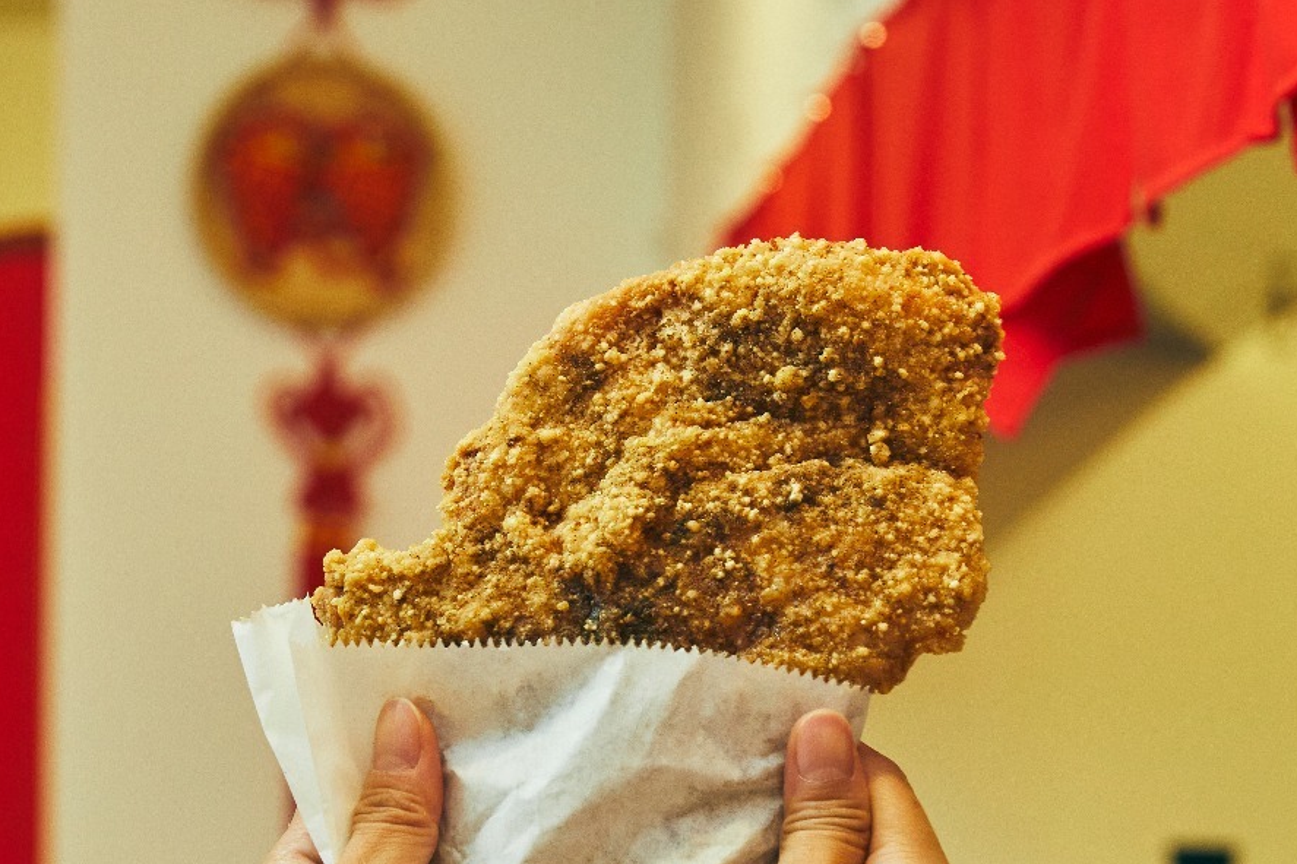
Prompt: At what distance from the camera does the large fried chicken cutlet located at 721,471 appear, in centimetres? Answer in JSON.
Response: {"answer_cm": 58.3}

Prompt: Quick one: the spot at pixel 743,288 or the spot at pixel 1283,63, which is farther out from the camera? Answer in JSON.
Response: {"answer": "spot at pixel 1283,63"}

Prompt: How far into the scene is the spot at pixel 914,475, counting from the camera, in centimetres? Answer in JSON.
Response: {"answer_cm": 58.4}

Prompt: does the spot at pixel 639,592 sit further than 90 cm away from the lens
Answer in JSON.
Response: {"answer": false}

